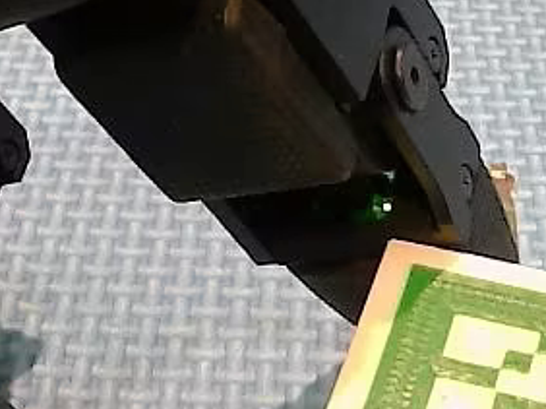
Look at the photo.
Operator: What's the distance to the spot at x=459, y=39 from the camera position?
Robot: 24.5 cm.
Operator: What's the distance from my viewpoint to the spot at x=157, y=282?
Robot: 19.1 cm.
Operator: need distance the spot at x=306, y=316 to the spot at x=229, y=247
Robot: 2.0 cm.
